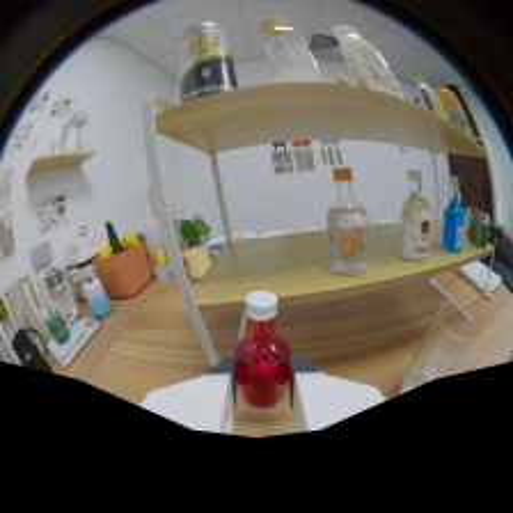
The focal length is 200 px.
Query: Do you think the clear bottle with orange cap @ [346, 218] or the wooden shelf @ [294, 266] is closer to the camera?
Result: Looking at the clear bottle with orange cap @ [346, 218] and the wooden shelf @ [294, 266], what sits nearer the lens is the clear bottle with orange cap.
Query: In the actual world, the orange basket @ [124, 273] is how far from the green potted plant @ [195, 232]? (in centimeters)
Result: The green potted plant @ [195, 232] lies at a distance from the orange basket @ [124, 273] of about 83.4 centimetres.
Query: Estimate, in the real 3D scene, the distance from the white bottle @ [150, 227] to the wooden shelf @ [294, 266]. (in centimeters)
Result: The white bottle @ [150, 227] and the wooden shelf @ [294, 266] sit about 55.5 centimetres from each other.
